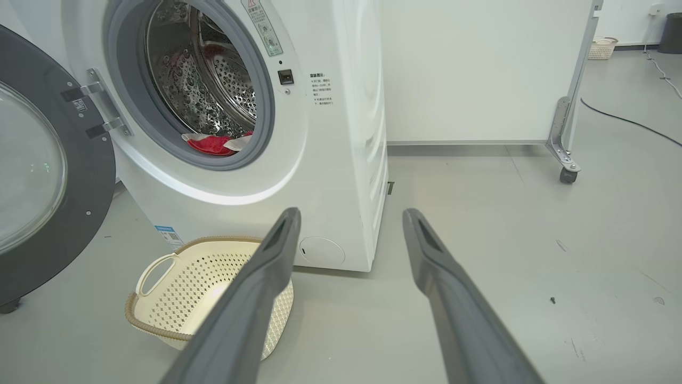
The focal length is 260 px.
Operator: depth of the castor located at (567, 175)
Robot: 33.8 inches
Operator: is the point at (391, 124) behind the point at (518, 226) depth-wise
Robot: yes
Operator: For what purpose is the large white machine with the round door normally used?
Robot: Washing clothes
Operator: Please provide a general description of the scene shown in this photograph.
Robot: A white front-loading appliance with a perforated metal drum stands with its round door open, and some red and white fabric is visible inside. A cream-coloured perforated basket rests on the grey floor in front of it, and a white panel on a wheeled metal frame stands to the right. Two grey gripper fingers extend into the view from the bottom edge.
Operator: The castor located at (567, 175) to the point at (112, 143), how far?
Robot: 52.5 inches
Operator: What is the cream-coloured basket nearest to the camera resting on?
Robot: The grey floor
